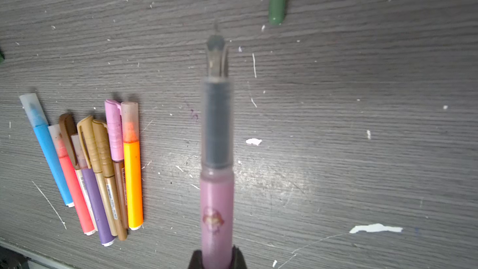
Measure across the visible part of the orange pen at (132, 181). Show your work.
True size ≈ 13.2 cm
Edge pixels: (129, 101), (135, 229)
Size in the image = √((135 − 129)² + (229 − 101)²) = 128 px
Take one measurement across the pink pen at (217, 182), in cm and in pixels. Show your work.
True size ≈ 1.1 cm
Edge pixels: (200, 182), (233, 182)
Size in the image = 233 − 200 = 33 px
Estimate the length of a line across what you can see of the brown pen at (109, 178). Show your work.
True size ≈ 13.6 cm
Edge pixels: (98, 120), (122, 240)
Size in the image = √((122 − 98)² + (240 − 120)²) = 122 px
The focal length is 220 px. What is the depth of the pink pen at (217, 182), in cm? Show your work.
Distance = focal length × true size ÷ size in the image = 220 × 1.1 ÷ 33 = 7.3 cm
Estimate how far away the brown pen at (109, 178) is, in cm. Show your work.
Distance = focal length × true size ÷ size in the image = 220 × 13.6 ÷ 122 = 24.5 cm
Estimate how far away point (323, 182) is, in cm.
17.4
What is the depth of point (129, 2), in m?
0.19
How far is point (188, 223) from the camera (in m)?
0.23
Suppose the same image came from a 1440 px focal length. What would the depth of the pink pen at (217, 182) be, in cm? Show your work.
Distance = focal length × true size ÷ size in the image = 1440 × 1.1 ÷ 33 = 48.0 cm
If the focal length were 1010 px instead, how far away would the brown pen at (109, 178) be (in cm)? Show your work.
Distance = focal length × true size ÷ size in the image = 1010 × 13.6 ÷ 122 = 112.6 cm
